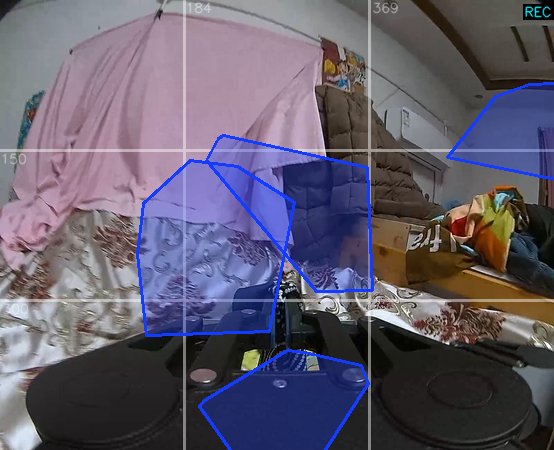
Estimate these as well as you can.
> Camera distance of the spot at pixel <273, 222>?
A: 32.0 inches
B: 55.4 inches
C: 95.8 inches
A: 32.0 inches
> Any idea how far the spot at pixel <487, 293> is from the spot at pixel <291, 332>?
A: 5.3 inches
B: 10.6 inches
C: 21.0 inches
C: 21.0 inches
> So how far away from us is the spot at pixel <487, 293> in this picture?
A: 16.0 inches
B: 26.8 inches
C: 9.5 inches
A: 16.0 inches
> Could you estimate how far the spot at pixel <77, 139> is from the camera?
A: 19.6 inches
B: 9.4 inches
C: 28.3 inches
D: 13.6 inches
C: 28.3 inches
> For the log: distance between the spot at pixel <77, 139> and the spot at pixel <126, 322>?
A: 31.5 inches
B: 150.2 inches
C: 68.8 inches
A: 31.5 inches
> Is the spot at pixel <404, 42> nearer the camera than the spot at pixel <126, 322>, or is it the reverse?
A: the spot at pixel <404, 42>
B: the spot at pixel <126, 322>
B: the spot at pixel <126, 322>
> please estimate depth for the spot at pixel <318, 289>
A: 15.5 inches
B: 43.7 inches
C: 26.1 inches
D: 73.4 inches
C: 26.1 inches
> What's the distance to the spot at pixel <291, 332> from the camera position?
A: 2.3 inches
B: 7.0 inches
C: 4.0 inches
C: 4.0 inches
